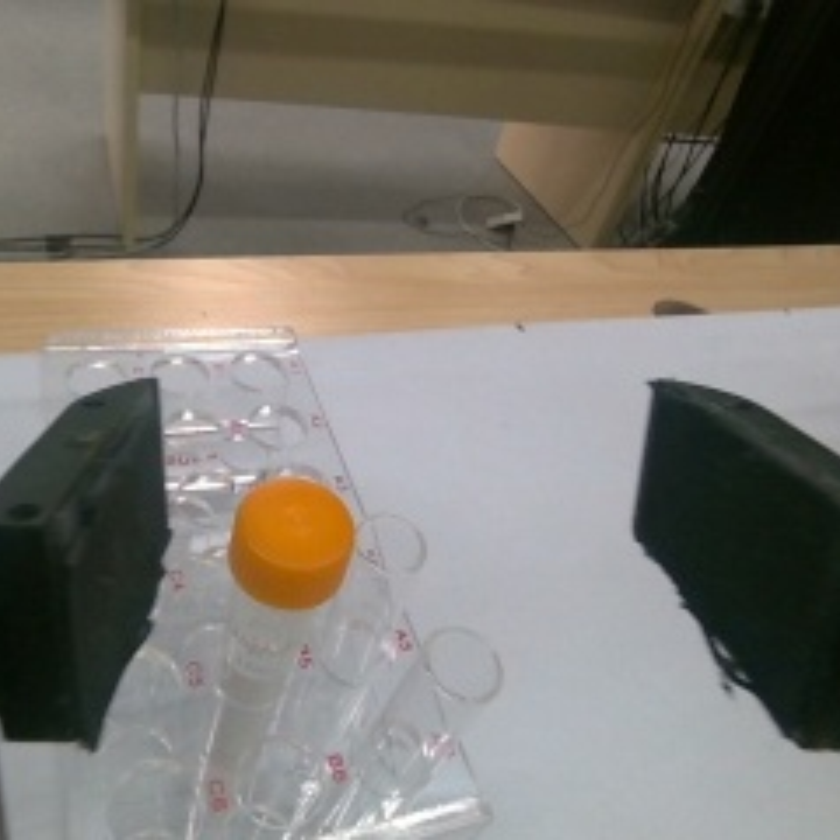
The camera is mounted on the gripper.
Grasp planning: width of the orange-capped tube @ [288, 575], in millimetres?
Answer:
20
